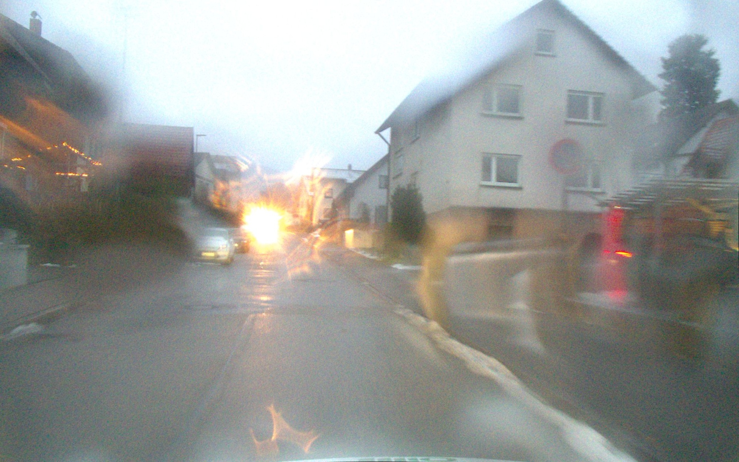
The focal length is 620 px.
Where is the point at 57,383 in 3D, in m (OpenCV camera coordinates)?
(-3.37, 1.58, 6.59)

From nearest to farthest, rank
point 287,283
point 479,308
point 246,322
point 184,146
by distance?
1. point 246,322
2. point 479,308
3. point 287,283
4. point 184,146

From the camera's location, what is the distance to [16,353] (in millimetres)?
7979

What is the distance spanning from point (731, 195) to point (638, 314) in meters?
9.90

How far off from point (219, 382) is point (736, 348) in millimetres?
5591

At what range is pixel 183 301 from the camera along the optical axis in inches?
530

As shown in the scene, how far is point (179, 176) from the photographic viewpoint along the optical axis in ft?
135

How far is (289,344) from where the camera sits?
341 inches

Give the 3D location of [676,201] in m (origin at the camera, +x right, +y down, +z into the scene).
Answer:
(9.52, -0.78, 19.69)

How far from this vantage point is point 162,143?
43338 millimetres

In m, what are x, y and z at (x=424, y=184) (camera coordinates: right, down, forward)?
(2.44, -2.04, 31.06)

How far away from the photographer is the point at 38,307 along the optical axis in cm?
1113

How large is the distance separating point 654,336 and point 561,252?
19591 millimetres

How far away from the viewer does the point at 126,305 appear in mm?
13038

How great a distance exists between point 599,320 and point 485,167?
22594mm

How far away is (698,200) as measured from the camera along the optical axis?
18.4 meters

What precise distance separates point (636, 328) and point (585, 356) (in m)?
1.67

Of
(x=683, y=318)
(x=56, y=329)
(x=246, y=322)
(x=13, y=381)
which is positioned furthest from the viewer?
(x=246, y=322)

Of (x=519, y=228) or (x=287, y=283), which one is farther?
(x=519, y=228)

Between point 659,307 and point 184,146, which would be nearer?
point 659,307

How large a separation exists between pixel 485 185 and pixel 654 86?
922 cm

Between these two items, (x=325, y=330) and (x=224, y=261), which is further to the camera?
(x=224, y=261)

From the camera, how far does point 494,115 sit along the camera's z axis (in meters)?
27.1
